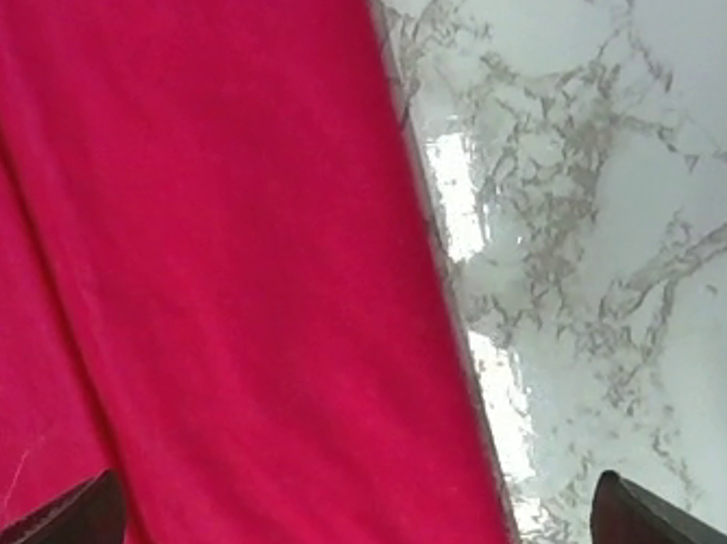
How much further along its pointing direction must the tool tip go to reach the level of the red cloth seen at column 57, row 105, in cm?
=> 12.1 cm
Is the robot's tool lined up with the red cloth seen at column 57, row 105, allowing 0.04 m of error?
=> no
